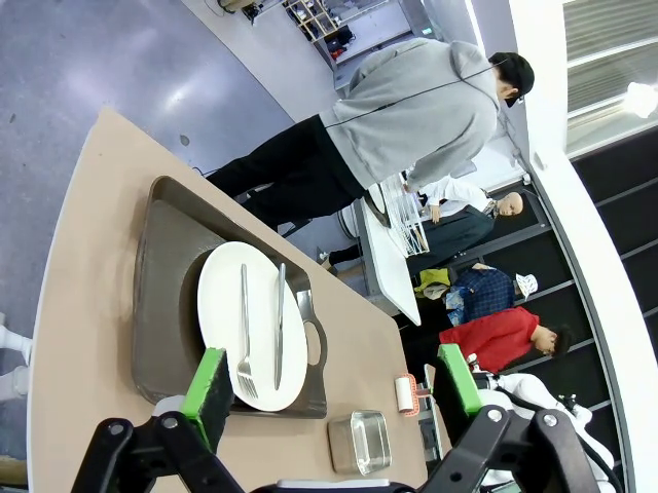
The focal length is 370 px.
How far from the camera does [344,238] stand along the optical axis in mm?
3455

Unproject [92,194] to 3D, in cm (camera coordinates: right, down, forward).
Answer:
(-26.1, -6.3, 35.3)

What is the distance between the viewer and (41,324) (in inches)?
10.05

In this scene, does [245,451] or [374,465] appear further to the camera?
[374,465]

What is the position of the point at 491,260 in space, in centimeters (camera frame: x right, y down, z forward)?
(187.4, 9.6, 401.0)

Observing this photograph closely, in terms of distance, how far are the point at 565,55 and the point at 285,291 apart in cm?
347.1

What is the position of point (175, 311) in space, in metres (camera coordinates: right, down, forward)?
(-0.183, 0.071, 0.417)

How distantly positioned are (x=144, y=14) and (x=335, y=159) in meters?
1.61

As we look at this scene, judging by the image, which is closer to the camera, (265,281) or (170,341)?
(170,341)

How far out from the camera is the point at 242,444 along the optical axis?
431 millimetres

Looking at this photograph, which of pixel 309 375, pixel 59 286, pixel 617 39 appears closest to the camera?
pixel 59 286

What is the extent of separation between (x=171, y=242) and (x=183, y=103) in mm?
1698

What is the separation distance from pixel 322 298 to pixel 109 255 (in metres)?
0.52

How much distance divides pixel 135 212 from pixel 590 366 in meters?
4.45

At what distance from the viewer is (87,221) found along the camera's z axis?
33.9 centimetres

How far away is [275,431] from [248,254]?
27.4 centimetres

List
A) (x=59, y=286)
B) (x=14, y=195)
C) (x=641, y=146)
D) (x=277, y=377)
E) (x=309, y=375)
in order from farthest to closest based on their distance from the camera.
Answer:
(x=641, y=146)
(x=14, y=195)
(x=309, y=375)
(x=277, y=377)
(x=59, y=286)

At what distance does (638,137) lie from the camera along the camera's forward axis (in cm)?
329.1

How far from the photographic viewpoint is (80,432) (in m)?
0.25

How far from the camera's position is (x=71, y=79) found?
1.13 m

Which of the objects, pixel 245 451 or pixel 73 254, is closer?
pixel 73 254

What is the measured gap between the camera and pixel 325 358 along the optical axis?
2.292ft

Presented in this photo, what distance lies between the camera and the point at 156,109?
5.264ft
